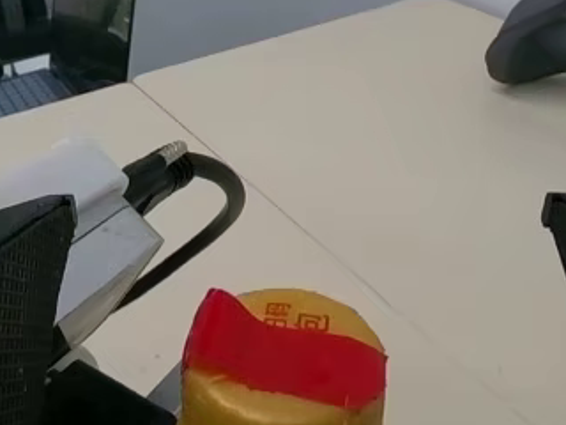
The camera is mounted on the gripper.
- How much does the red strip label at (303, 362) measure along its longest side?
(a) 4.1 cm
(b) 2.7 cm
- b
- Please tell me the depth of the red strip label at (303, 362) as seen from the camera.
(a) 3.0 cm
(b) 1.7 cm
(c) 9.2 cm
(d) 5.3 cm
- c
